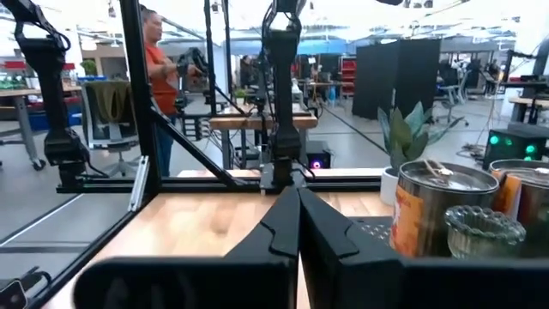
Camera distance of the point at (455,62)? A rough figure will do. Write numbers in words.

Four hundred eighty-five centimetres

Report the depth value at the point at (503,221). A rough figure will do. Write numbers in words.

Seventeen centimetres

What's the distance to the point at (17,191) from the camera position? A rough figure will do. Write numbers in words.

Two hundred ninety-six centimetres

